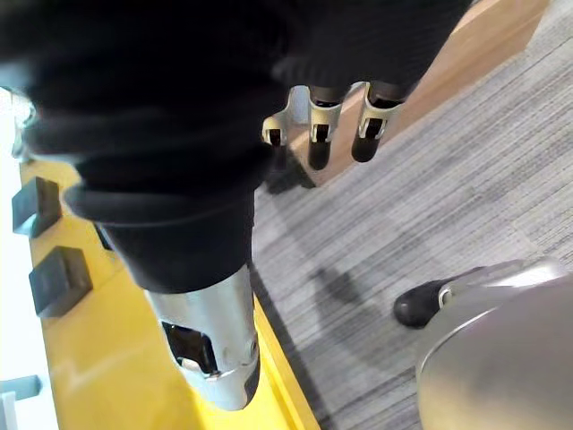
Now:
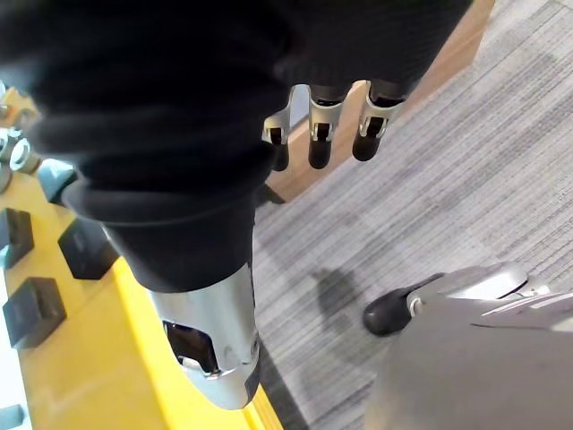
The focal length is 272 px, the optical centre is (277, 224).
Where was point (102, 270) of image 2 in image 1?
hidden
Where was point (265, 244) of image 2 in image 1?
[292, 228]
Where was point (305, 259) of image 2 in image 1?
[334, 246]
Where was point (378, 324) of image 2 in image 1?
[410, 315]
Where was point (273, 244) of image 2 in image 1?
[300, 229]
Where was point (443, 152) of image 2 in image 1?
[490, 141]
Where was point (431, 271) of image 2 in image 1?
[471, 264]
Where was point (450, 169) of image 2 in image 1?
[497, 159]
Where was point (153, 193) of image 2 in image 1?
on the gripper
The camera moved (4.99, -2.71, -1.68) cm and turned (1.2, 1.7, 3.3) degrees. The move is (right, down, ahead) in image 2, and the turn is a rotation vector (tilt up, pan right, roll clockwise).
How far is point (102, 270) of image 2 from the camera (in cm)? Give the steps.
In image 1: hidden, so can't triangulate
Depth ≈ 55.7 cm
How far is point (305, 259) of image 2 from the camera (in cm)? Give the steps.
In image 1: (334, 246)
Lens distortion: small
Without the rotation = (334, 246) rotated by (-1.2, -1.7, -3.3) degrees = (327, 249)
Shift in x = 327 − 305 = 22 px
Pixels from centre = 327 − 277 = 50 px
Depth = (focal length × move right − pixels from centre × move ahead) ÷ shift = (272 × 4.99 − 50 × (-1.68)) ÷ 22 = (1357.28 − (-84)) ÷ 22 = 1441.28 ÷ 22 = 65.5 cm
